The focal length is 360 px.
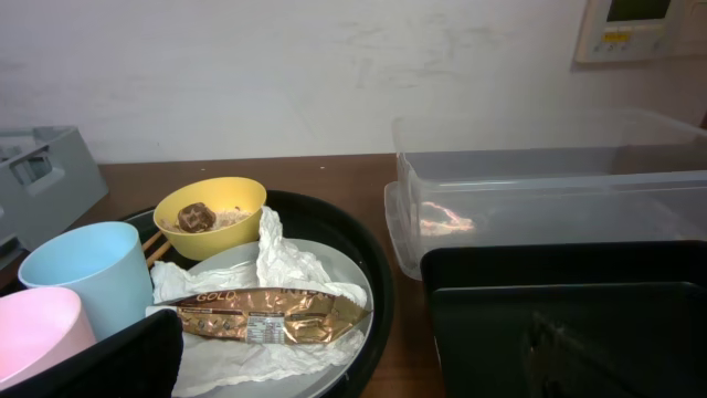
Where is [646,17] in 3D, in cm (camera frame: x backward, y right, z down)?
(-50.5, 42.1, -25.7)

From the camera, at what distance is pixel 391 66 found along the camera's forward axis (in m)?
0.55

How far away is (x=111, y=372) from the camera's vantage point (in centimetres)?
6.8

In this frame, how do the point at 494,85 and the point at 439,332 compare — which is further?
the point at 494,85

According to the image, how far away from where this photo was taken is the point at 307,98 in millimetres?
580

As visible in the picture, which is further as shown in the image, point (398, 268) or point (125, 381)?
point (398, 268)

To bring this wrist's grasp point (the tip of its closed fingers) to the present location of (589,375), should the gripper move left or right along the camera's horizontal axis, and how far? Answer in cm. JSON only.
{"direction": "right", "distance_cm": 4.6}

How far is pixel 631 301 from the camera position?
0.31 meters

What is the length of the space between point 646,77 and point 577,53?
0.416 ft

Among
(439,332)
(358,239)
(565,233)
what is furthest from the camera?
(358,239)

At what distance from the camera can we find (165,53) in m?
0.55

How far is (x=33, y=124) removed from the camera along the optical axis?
0.61 m

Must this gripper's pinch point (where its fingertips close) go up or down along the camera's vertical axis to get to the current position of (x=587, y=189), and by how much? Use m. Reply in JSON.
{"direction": "up", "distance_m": 0.042}

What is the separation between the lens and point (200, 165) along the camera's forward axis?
24.21 inches

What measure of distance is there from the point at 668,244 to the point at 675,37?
1.304 feet

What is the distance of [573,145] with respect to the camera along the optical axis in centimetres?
47.5

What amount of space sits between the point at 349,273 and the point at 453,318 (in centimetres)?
9.9

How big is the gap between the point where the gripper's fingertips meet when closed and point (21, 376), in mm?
197

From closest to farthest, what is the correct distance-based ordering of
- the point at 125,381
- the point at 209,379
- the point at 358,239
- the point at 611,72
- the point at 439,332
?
the point at 125,381
the point at 209,379
the point at 439,332
the point at 358,239
the point at 611,72

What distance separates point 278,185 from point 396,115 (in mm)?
223

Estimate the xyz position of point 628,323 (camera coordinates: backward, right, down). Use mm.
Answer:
(-291, 228, 103)

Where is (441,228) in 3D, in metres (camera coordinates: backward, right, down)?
(-0.320, 0.081, 0.027)

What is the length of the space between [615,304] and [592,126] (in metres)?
0.26

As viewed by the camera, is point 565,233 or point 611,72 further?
point 611,72

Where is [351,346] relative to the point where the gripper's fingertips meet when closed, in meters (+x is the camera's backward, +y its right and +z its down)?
(-0.174, 0.001, 0.076)

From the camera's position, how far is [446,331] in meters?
0.29

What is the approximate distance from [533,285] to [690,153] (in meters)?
0.24
